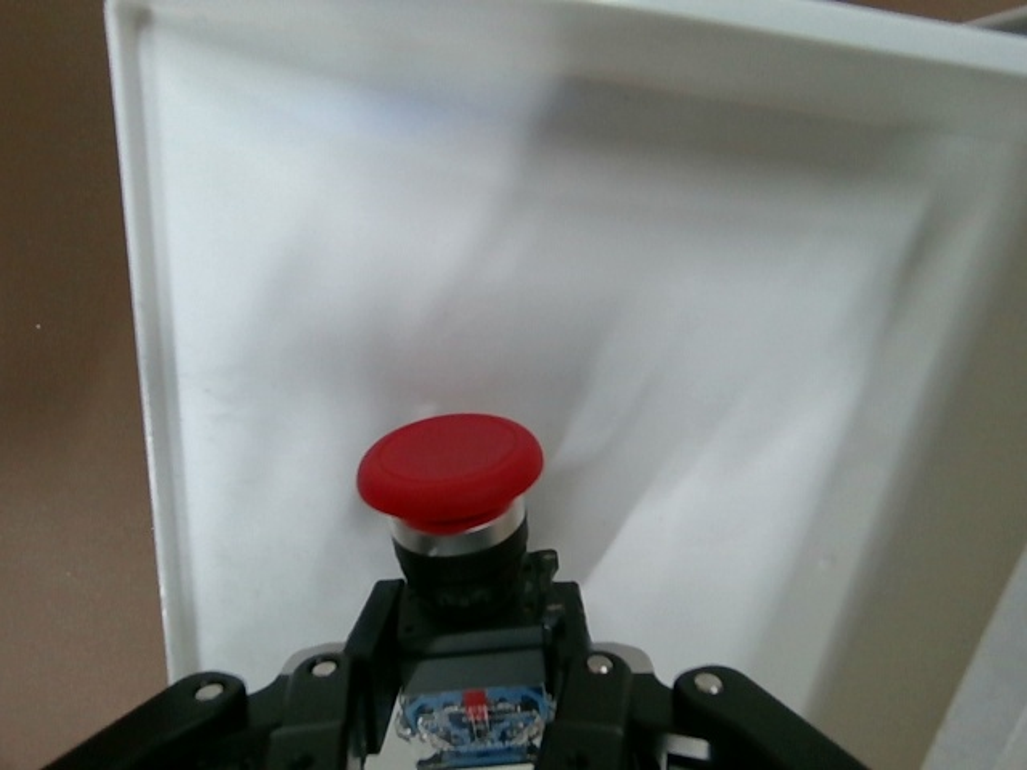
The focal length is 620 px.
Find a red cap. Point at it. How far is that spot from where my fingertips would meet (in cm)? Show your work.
Where the fingertips would meet: pixel (476, 613), depth ≈ 16.4 cm
Red cap: pixel (443, 474), depth ≈ 12.8 cm
Forward = object depth − fingertip depth = 12.8 − 16.4 = -3.6 cm
Right of the fingertips ≈ -0.4 cm
Down from the fingertips ≈ -4.2 cm
Total distance = √(forward² + right² + down²) = √((-3.6)² + (-0.4)² + (-4.2)²) = 5.5 cm
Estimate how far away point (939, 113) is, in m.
0.136
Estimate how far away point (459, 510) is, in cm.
12.4
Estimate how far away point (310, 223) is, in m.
0.137
